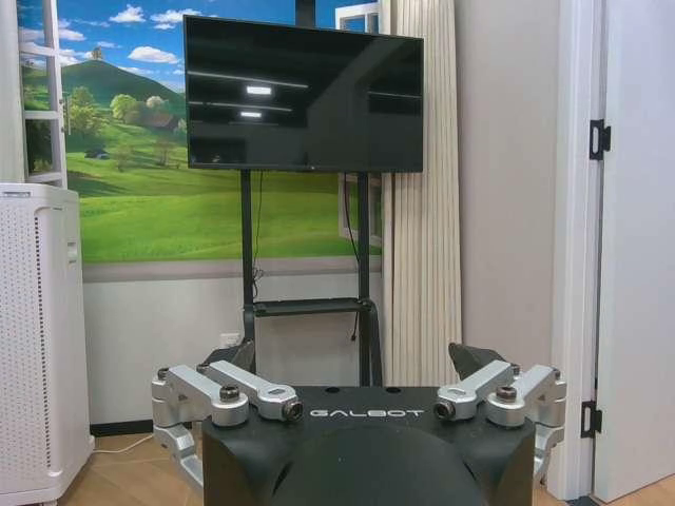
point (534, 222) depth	1.47 metres
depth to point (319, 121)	1.63 metres
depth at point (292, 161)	1.62 metres
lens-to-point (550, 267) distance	1.40 metres
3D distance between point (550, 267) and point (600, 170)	0.34 metres
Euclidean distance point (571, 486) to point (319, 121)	1.58 metres
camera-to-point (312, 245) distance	1.91 metres
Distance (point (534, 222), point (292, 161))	0.92 metres
